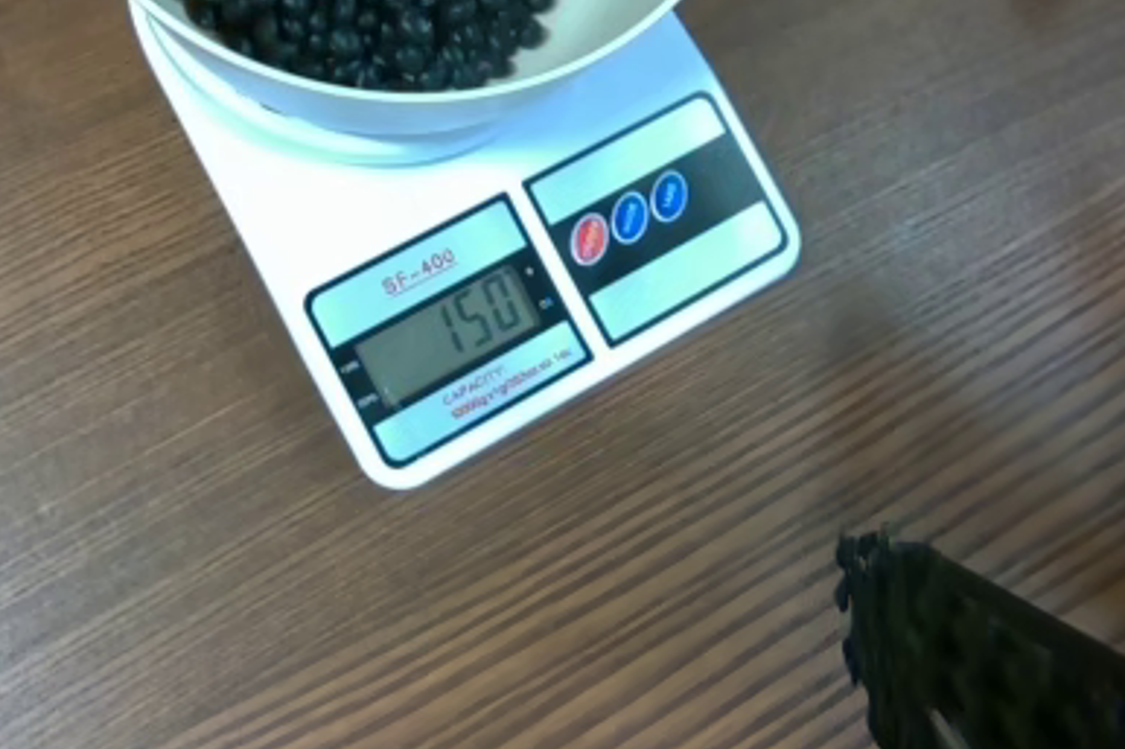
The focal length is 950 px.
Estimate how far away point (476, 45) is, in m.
0.263
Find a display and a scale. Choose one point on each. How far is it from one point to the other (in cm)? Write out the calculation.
Display: at (482, 316), depth ≈ 27.4 cm
Scale: at (491, 260), depth ≈ 27.6 cm
Offset across the image ≈ 1.6 cm
Depth offset = 27.6 - 27.4 = 0.2 cm
Straight-line distance = √(offset across the image² + depth offset²) = √(1.6² + 0.2²) = 1.6 cm
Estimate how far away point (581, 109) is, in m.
0.287
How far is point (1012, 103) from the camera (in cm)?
33.0
